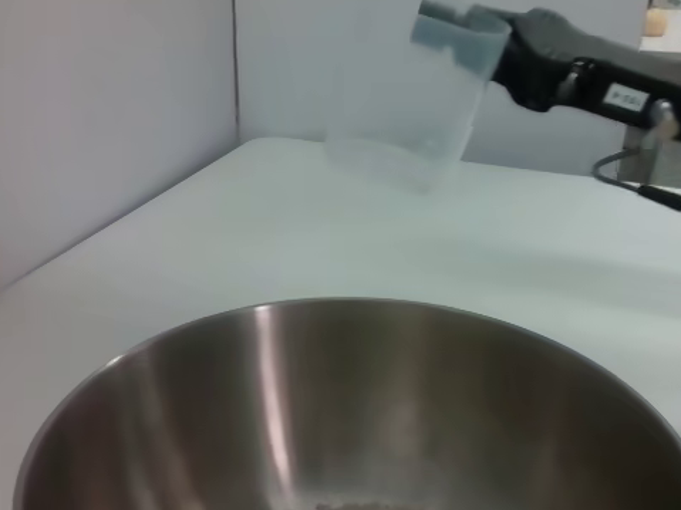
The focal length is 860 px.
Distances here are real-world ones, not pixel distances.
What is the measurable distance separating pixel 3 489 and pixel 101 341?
0.442 ft

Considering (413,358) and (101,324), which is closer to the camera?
(413,358)

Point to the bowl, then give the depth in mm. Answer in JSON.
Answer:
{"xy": [357, 428], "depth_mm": 395}

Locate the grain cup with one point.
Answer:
(408, 100)

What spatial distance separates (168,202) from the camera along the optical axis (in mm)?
733

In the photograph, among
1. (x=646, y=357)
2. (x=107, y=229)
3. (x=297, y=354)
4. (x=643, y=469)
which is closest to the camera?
(x=643, y=469)

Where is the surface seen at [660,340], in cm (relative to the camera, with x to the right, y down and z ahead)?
(19.6, 5.3, 53.4)

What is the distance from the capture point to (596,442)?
335 mm

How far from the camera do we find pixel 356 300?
39.7 cm

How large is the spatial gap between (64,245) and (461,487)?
0.38 m

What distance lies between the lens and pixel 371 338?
0.40 metres

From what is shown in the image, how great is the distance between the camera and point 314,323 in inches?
15.47

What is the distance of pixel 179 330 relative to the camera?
36.0cm

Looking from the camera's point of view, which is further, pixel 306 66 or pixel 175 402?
pixel 306 66

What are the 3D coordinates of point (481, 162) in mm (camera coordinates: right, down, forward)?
(141, -93, 877)

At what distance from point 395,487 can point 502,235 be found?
33.2cm

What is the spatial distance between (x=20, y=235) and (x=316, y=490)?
31.0cm

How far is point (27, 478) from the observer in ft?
0.92

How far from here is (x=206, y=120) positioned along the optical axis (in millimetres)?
828
